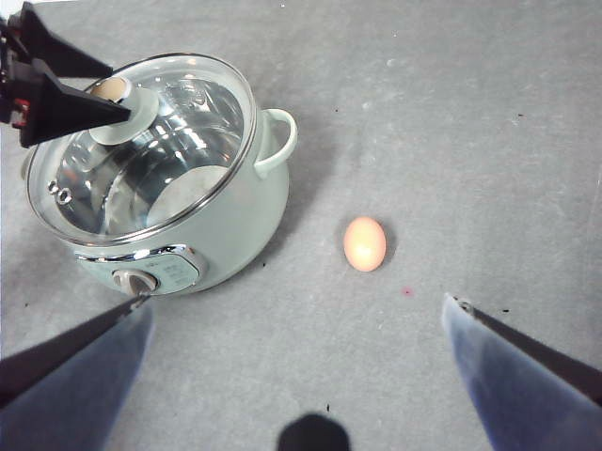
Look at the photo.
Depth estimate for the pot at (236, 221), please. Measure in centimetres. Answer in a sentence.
The depth is 39.7 cm.
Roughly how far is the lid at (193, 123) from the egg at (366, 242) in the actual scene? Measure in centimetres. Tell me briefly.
Estimated: 23.8 cm.
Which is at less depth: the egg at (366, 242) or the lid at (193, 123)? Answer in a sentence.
Pretty sure it's the egg.
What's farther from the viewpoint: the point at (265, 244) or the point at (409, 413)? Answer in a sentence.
The point at (265, 244) lies farther out.
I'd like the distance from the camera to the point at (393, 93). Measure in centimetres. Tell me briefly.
55.3 cm or so.
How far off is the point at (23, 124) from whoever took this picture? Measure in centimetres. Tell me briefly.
Around 31.4 cm.
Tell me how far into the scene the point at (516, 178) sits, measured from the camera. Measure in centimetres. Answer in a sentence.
The camera is 45.4 cm from the point at (516, 178).
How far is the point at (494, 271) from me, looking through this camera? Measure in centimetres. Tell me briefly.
Somewhere near 41.0 cm.
